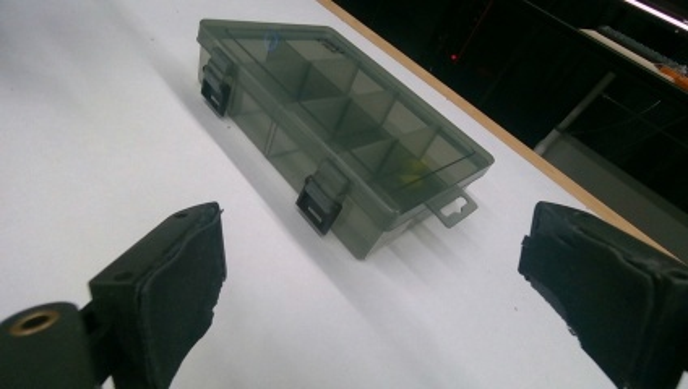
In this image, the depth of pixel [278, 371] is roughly 5.9 inches.
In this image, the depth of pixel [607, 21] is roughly 50.6 inches.
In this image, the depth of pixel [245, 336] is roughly 6.1 inches.
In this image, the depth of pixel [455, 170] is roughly 9.1 inches.
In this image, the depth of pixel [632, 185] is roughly 55.6 inches.
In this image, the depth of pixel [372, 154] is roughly 8.7 inches.
